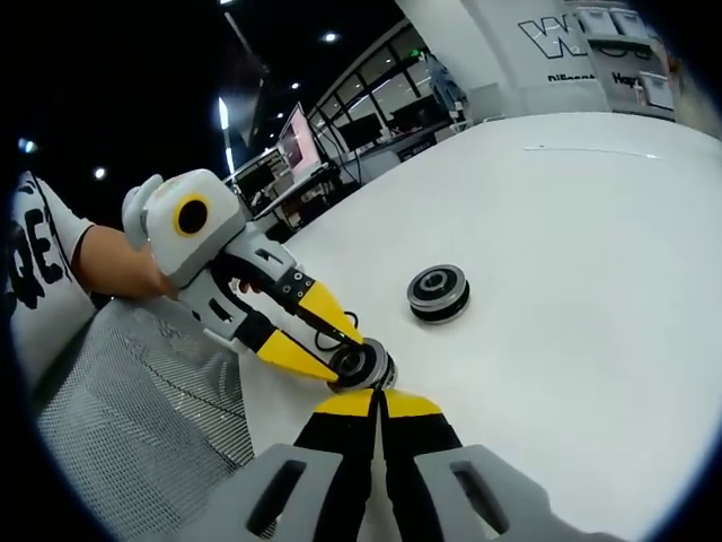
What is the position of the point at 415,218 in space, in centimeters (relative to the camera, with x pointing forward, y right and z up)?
(31.4, 6.0, 8.0)

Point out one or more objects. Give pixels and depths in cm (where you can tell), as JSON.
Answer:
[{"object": "ring", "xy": [386, 368]}, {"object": "wheel", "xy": [361, 364], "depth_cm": 13.4}]

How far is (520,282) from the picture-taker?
14.3 cm

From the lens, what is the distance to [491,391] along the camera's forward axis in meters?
0.100

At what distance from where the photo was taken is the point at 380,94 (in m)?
3.032

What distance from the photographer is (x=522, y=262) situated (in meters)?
0.155

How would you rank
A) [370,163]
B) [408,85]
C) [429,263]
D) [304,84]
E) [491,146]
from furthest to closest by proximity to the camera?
1. [304,84]
2. [408,85]
3. [370,163]
4. [491,146]
5. [429,263]

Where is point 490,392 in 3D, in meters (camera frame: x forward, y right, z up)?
(0.100, 0.060, -0.058)

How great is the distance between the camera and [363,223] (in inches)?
15.95

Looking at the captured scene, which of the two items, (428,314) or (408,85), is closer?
(428,314)

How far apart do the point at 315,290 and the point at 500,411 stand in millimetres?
129

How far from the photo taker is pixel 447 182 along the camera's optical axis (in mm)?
376

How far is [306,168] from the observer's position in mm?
756

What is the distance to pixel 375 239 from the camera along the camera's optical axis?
1.058ft

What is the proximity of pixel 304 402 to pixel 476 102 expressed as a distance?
2.508m

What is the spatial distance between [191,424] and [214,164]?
4.684 m

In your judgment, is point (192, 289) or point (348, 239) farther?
point (348, 239)

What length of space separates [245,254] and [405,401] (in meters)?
0.146
